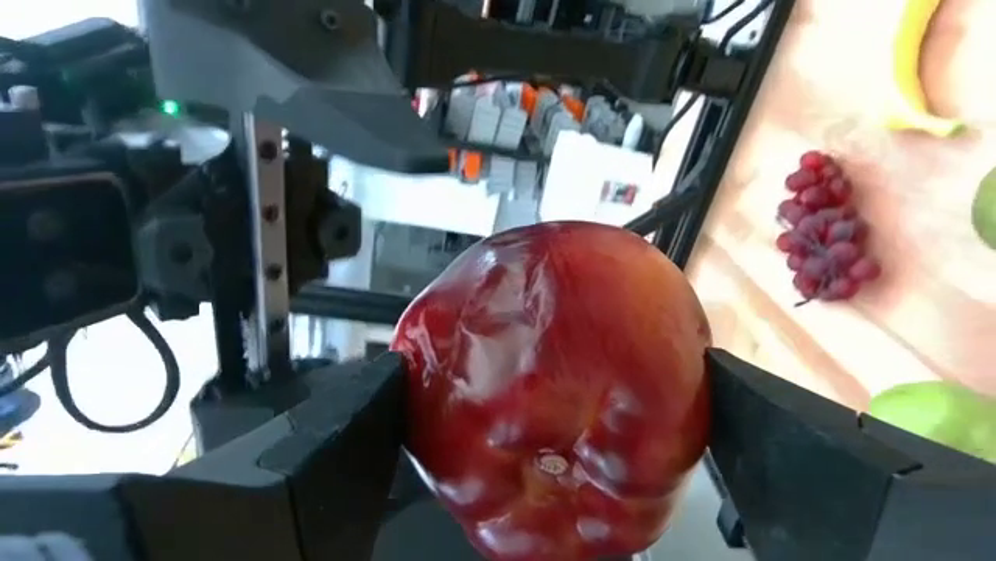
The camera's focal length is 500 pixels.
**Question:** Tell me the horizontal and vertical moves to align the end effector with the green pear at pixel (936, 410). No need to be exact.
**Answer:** Right 22 cm, then down 10 cm

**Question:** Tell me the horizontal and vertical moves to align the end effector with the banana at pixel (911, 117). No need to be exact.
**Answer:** Right 27 cm, then up 4 cm

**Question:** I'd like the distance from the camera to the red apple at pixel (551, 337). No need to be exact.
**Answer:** About 9 cm

